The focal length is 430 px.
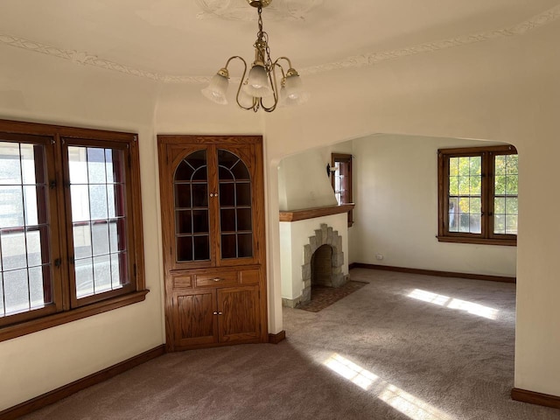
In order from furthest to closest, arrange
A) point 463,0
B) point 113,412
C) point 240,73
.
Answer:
point 240,73 > point 113,412 > point 463,0

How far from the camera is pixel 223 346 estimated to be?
4.53 meters

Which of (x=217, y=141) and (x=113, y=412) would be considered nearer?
(x=113, y=412)

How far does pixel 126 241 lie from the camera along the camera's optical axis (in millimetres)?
4121

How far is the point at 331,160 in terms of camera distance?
7578 mm

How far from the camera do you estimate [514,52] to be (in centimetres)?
306

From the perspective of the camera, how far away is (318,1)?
246 cm

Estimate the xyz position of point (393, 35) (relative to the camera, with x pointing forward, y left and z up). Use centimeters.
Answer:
(303, -80, 123)

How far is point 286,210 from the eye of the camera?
603 cm

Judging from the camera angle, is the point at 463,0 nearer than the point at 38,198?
Yes

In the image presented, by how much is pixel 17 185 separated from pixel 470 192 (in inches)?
258

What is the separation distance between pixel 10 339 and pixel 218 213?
6.82 feet

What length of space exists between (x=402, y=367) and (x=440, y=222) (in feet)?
13.4

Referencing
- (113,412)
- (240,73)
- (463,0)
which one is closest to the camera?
(463,0)

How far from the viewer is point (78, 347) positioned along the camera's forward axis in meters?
3.66

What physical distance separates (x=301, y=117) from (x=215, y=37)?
4.82 ft

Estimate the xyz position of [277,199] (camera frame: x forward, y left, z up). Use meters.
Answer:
(4.71, 0.02, 0.12)

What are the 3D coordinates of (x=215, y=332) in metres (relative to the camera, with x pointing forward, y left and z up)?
(4.51, 0.68, -1.28)

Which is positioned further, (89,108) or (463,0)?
(89,108)

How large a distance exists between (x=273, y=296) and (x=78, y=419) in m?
2.13

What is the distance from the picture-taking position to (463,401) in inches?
133

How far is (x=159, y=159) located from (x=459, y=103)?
281 centimetres

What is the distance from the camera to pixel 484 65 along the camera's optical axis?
3.24 metres
